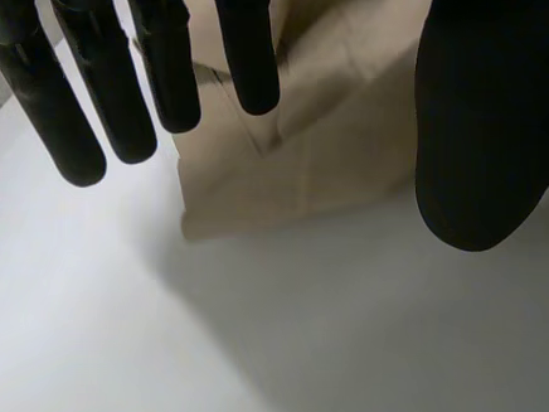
depth of point (127, 222): 21.9 cm.
range point (81, 359) to point (88, 285): 3.5 cm.
point (62, 321) range from camera: 20.6 cm.
range to point (88, 285): 20.9 cm.
